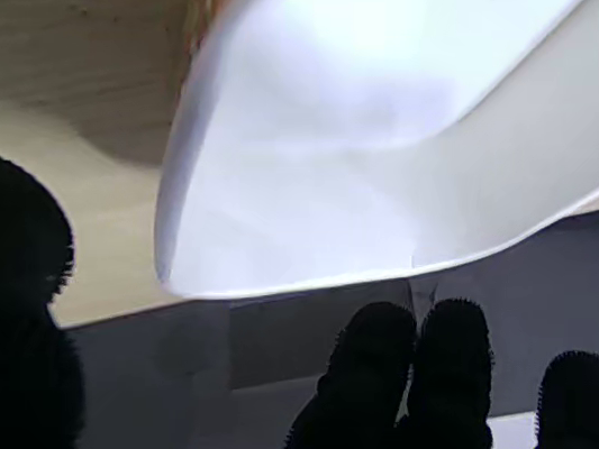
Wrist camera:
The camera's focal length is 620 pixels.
* **pixel (133, 28) observed depth:** 15.7 centimetres
* **lens-to-pixel (513, 408) distance:** 37.0 centimetres
* **distance between pixel (133, 28) and pixel (268, 337):** 28.0 centimetres
* **pixel (268, 337) depth (from camera):** 40.8 centimetres
* **farther object (pixel (132, 374) | pixel (100, 60)):** Pixel (132, 374)
* **nearer the camera, pixel (125, 64) or pixel (206, 447):** Pixel (125, 64)
* **pixel (125, 64) / pixel (513, 408) distance:** 31.1 centimetres
* **line length pixel (100, 60) to pixel (206, 447):** 28.3 centimetres
